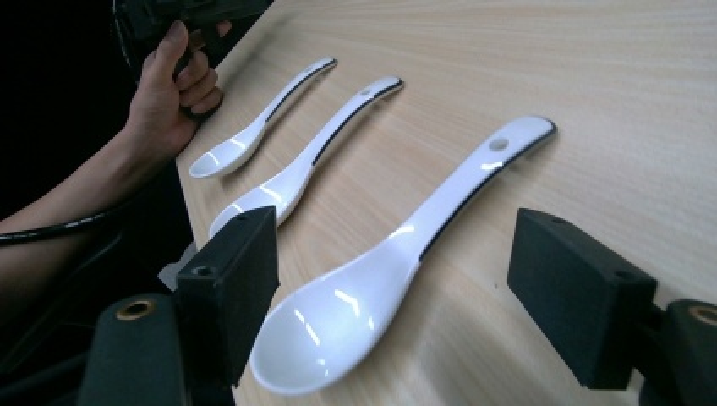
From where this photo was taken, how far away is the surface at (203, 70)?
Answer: 36.7 centimeters
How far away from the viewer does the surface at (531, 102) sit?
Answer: 14.4 centimeters
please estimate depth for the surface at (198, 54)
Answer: 36.5 centimeters
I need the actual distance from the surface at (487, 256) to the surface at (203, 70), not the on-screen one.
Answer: 34.9 centimeters
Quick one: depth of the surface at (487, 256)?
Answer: 12.2 centimeters
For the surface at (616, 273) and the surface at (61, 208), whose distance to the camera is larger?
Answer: The surface at (61, 208)
